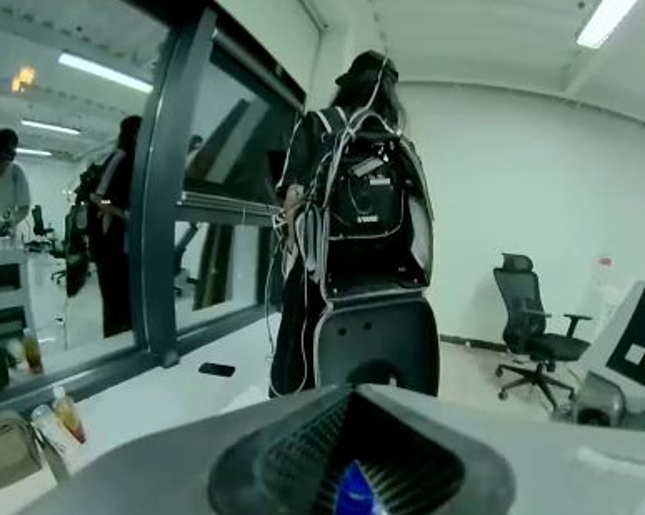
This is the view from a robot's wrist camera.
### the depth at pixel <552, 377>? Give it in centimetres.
approximately 139.2 centimetres

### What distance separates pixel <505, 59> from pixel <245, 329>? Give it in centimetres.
approximately 311.6 centimetres

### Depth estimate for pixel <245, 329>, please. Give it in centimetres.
approximately 148.3 centimetres

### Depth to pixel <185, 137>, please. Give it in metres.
approximately 0.903 metres

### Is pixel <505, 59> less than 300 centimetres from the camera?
yes

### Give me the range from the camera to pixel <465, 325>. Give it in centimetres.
approximately 214.9 centimetres

